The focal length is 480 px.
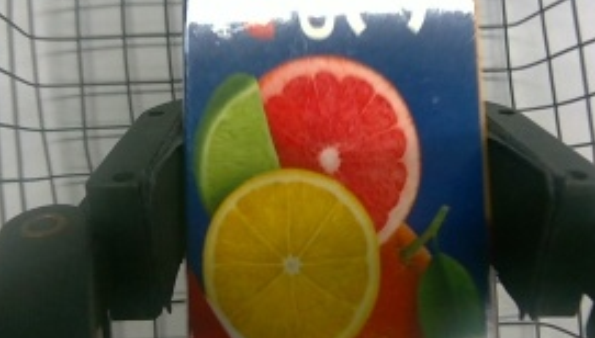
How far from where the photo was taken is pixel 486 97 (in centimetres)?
14.7

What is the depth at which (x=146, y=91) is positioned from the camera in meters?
0.139

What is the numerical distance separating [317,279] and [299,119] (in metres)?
0.025

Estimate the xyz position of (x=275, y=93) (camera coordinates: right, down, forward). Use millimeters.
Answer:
(-3, -12, 75)

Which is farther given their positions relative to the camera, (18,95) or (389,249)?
(18,95)

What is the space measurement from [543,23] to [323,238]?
0.394ft

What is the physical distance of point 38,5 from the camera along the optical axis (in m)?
0.139

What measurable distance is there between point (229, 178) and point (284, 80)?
0.058 ft

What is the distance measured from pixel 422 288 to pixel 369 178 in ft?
0.062

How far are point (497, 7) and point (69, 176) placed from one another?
0.140 metres

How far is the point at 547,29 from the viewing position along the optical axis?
150 mm

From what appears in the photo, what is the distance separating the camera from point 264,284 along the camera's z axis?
7.3 centimetres

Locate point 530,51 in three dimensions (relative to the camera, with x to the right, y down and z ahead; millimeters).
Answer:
(73, -37, 149)

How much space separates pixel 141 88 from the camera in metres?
0.139

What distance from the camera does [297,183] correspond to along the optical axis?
74mm

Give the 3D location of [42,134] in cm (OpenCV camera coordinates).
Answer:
(-7.5, -1.0, 13.9)

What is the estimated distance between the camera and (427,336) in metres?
0.075

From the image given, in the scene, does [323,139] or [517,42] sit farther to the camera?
[517,42]

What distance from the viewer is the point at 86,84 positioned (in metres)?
0.138
